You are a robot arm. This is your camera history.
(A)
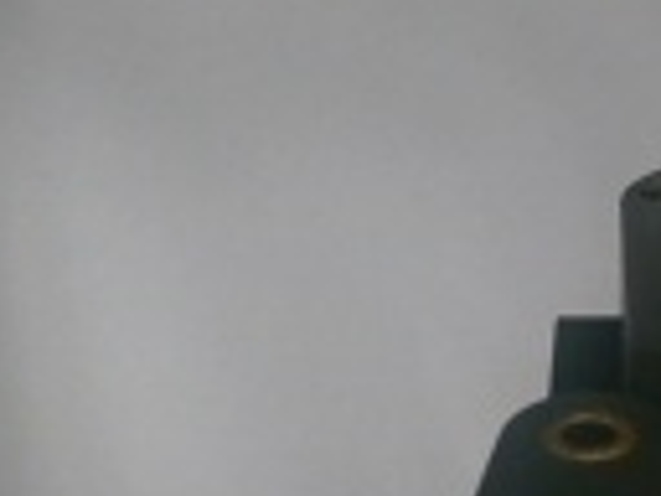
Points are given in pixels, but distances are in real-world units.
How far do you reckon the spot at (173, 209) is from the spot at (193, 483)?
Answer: Somewhere around 5.0 cm.
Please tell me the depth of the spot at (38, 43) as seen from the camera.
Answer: Roughly 23.3 cm from the viewpoint.
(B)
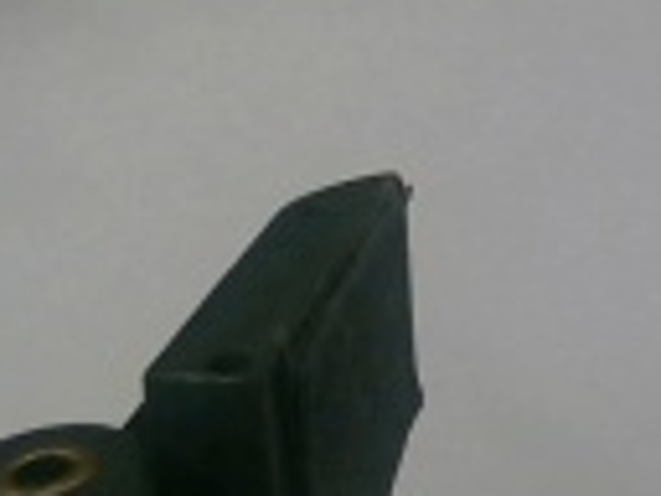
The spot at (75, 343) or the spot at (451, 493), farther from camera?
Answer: The spot at (75, 343).
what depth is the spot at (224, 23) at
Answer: That's 32.6 cm.
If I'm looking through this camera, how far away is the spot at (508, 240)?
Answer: Looks like 22.6 cm.
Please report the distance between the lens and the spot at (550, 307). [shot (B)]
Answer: It's 20.9 cm away.
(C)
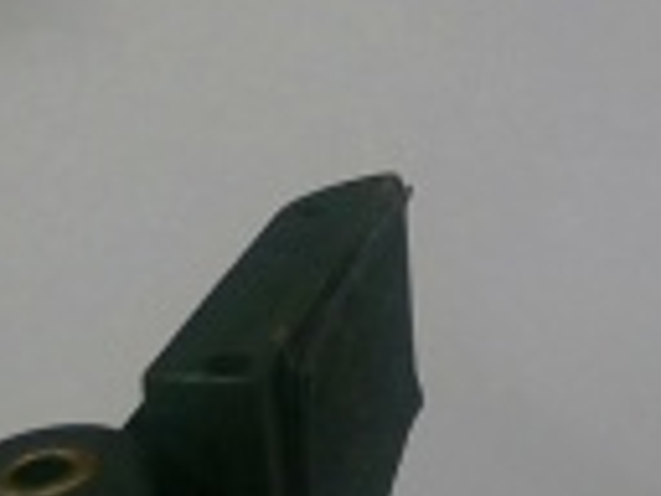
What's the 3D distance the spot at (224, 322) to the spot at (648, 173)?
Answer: My estimate is 16.1 cm.
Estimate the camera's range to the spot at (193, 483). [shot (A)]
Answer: The spot at (193, 483) sits about 17.8 cm away.
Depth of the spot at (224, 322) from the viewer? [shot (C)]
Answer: 8.0 cm, roughly.
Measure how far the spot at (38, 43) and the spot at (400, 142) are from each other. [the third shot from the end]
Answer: 7.7 cm or so.
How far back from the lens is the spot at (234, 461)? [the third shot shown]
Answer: It's roughly 7.4 cm from the lens.
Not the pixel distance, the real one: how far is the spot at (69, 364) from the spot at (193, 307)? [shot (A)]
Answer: About 2.1 cm, straight-line.
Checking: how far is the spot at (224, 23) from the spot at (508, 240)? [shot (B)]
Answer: Close to 13.3 cm.
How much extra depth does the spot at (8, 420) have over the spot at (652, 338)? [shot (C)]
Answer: Around 2.9 cm deeper.
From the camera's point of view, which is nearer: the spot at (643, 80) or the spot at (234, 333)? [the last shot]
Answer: The spot at (234, 333) is the nearer one.
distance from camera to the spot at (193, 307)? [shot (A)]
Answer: It's 19.4 cm away.
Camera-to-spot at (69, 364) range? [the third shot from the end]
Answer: Approximately 19.5 cm.
